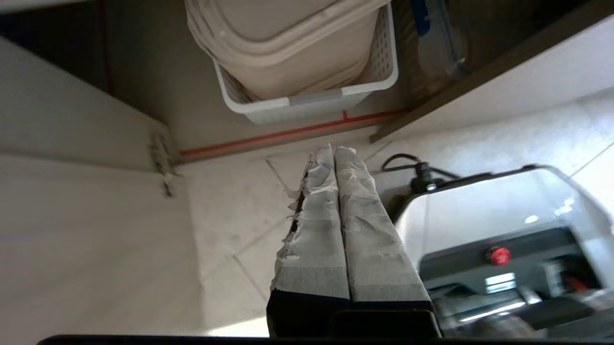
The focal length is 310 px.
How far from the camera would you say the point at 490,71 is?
27.4 centimetres

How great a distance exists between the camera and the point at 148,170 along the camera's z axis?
0.478 meters

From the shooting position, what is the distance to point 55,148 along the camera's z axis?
277 millimetres

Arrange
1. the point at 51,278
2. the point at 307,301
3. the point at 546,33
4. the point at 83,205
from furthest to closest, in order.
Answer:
the point at 83,205
the point at 51,278
the point at 546,33
the point at 307,301

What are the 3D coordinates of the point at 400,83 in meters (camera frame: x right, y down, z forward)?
(0.181, -0.190, 0.630)

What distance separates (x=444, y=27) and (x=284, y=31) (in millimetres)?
268

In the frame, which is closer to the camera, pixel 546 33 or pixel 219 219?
pixel 546 33

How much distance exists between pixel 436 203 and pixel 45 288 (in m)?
0.477

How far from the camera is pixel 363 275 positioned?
0.240 ft

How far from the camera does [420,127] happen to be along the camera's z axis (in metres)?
0.564

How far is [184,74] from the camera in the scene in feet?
2.062

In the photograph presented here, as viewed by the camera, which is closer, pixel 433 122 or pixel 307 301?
pixel 307 301

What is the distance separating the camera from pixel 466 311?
1.609ft

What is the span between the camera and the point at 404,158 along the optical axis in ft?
2.424

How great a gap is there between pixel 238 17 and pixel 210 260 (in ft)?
1.741

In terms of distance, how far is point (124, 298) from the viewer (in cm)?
35.4

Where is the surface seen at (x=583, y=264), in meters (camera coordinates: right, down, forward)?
(0.441, 0.141, 0.504)

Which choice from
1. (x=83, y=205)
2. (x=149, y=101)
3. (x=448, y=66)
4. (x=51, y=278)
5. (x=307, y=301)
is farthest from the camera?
(x=149, y=101)

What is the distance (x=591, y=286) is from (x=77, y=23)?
1034 mm

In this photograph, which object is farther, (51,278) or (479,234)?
(479,234)

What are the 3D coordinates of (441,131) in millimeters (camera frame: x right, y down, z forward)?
(307, -109, 735)

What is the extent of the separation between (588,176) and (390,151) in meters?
0.503

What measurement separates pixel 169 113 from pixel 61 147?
0.362 m
